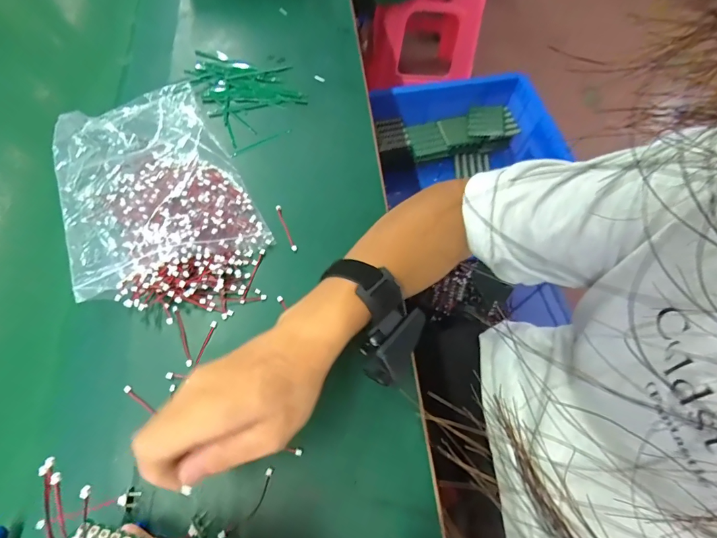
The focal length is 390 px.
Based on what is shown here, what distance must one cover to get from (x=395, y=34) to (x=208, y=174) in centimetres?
108.1

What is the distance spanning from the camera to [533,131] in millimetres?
883

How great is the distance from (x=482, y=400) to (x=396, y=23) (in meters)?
1.19

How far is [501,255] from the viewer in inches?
13.50

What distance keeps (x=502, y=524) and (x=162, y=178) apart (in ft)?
1.70

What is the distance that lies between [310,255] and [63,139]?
0.968 feet

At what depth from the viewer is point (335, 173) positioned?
467 mm

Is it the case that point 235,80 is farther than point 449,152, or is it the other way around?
point 449,152

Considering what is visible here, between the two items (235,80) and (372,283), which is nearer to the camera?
(372,283)

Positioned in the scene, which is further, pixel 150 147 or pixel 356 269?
pixel 150 147

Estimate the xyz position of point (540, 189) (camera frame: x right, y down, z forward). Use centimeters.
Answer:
(14.8, -6.4, 31.2)

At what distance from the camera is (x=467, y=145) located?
92.0cm

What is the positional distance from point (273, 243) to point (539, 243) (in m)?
0.24

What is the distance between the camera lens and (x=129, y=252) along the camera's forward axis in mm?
358

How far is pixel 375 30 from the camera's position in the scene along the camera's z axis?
1.36 m

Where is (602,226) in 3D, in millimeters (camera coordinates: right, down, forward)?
(176, -31, 278)

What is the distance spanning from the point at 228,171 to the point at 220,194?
0.04m

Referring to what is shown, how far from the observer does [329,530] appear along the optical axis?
294 millimetres

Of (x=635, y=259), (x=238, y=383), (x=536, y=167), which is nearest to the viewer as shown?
(x=238, y=383)

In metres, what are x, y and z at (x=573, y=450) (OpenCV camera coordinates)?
(0.220, 0.186, 0.395)

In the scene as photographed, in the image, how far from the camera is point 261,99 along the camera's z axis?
479 mm

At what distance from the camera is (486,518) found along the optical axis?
1.398 feet

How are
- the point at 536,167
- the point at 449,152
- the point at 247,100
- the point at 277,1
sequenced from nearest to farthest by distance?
the point at 536,167
the point at 247,100
the point at 277,1
the point at 449,152
